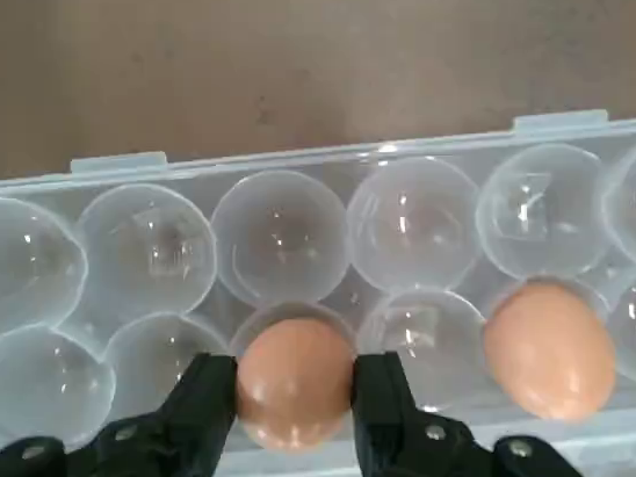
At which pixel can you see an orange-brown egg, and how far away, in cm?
[295,380], 12.5 cm

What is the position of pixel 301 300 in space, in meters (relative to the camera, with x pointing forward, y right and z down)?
(0.166, -0.006, 0.023)

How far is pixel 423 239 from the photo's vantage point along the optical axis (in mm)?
170

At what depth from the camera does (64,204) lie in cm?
15.2

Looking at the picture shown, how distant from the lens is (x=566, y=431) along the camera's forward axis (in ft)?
0.55

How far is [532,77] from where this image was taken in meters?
0.17

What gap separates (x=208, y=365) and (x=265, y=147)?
87 millimetres

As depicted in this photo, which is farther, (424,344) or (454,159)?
(424,344)

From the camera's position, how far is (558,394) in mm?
147

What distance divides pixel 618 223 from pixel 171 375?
18.2 centimetres

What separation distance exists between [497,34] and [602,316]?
115mm

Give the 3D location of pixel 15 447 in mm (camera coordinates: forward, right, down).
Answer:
(92, -61, 42)

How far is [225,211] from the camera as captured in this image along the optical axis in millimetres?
158

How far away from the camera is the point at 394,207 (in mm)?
167

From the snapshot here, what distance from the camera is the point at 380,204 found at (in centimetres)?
16.3

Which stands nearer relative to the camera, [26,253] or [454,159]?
[454,159]

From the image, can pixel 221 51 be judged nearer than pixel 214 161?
No

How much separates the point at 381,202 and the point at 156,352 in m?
0.10
